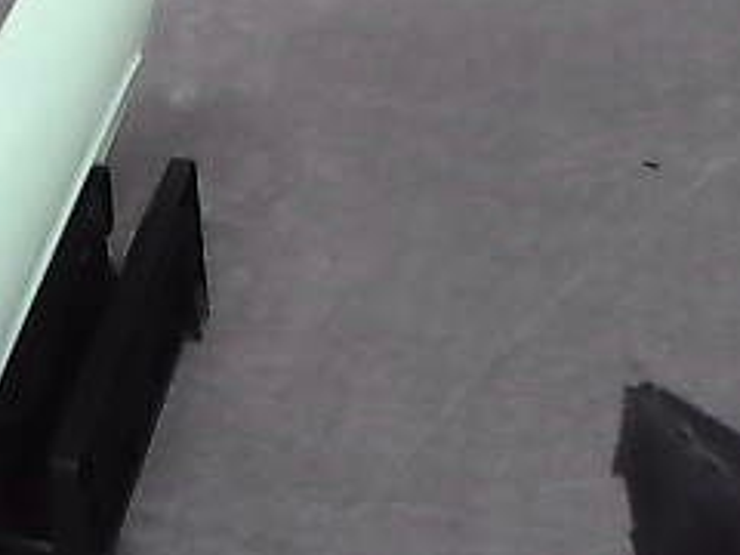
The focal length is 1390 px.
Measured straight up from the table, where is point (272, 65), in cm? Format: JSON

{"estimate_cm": 0.0}

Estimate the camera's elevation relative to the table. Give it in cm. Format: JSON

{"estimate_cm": 38.9}

